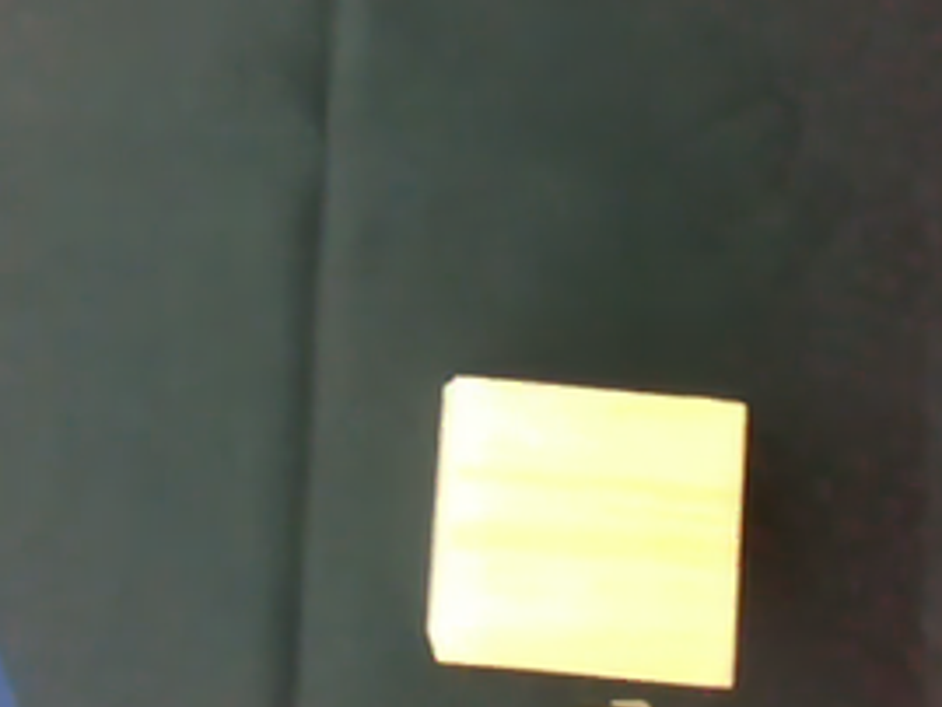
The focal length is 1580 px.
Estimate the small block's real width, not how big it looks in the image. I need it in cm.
6.3
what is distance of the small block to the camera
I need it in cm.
32.9
